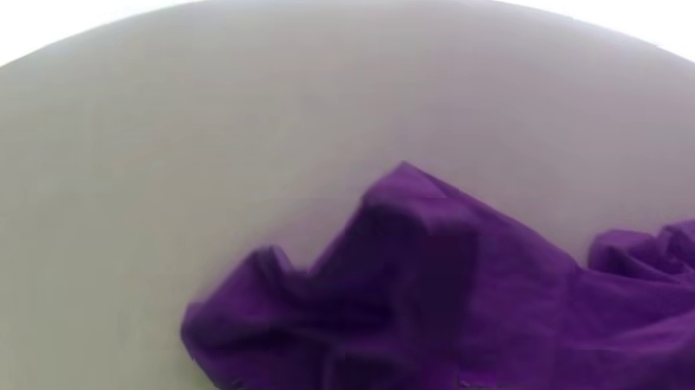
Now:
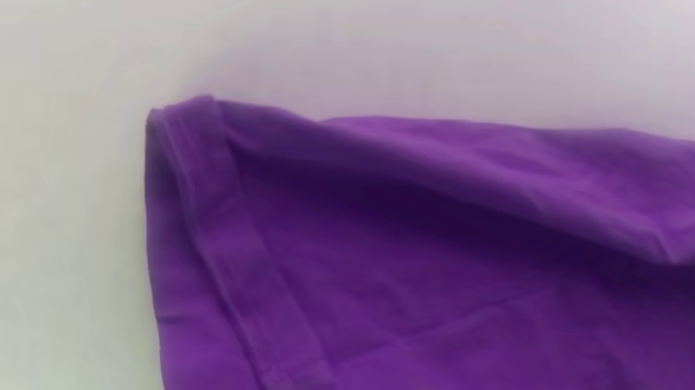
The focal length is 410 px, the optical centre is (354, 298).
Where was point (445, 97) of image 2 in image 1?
[486, 185]
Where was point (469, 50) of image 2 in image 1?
[494, 153]
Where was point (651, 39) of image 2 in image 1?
[621, 118]
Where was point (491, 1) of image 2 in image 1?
[502, 118]
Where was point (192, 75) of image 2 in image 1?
[326, 176]
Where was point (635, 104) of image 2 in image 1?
[616, 169]
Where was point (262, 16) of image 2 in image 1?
[364, 140]
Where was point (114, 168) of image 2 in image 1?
[279, 233]
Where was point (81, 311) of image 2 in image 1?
hidden
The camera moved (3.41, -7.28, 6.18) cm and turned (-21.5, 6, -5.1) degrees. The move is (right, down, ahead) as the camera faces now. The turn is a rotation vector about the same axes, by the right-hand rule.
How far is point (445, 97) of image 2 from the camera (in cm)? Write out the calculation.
In image 1: (486, 185)
Lens distortion: too large to triangulate
Depth ≈ 16.3 cm
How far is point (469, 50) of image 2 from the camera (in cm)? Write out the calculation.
In image 1: (494, 153)
Lens distortion: too large to triangulate
Depth ≈ 16.3 cm
